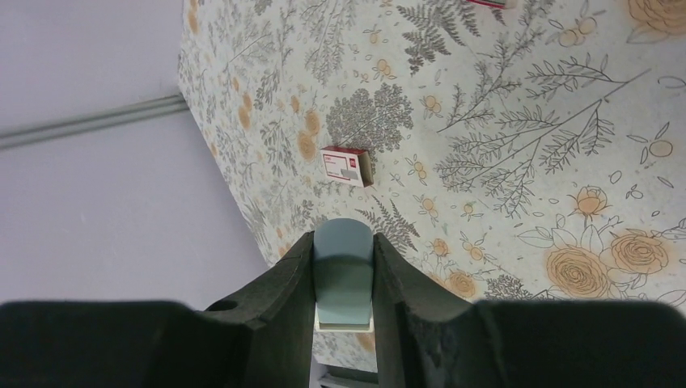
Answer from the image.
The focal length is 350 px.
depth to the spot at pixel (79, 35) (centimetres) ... 56.5
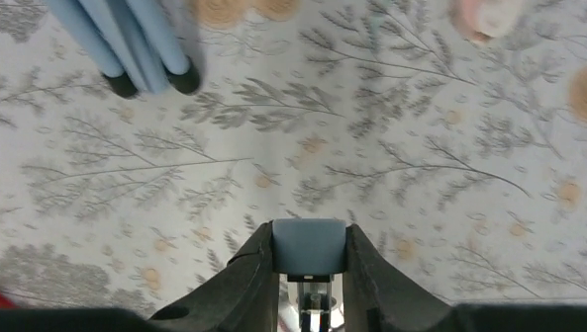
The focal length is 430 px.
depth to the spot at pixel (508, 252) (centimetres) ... 28.6
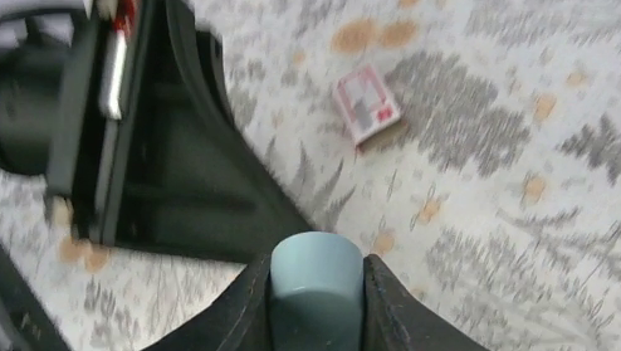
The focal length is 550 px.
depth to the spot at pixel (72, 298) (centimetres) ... 44.6
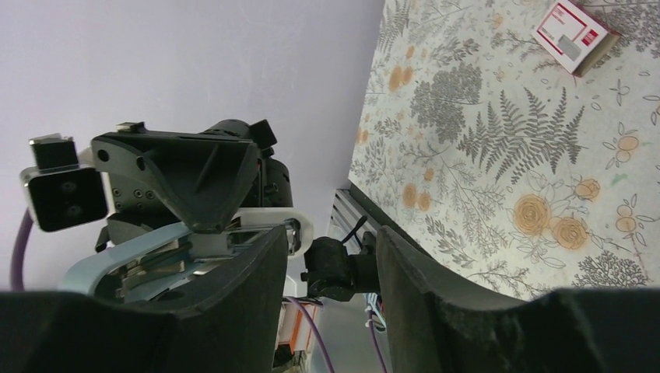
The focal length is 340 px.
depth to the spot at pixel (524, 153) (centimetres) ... 33.4
